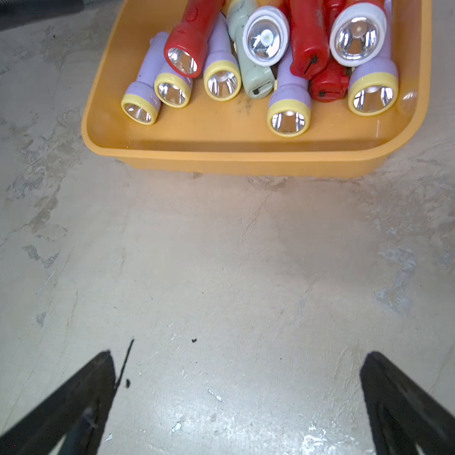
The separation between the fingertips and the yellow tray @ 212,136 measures 287 millimeters.
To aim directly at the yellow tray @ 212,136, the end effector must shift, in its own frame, up.
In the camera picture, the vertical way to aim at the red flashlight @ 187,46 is up.
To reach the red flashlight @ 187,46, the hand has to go left.
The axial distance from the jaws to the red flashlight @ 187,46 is 278 millimeters.
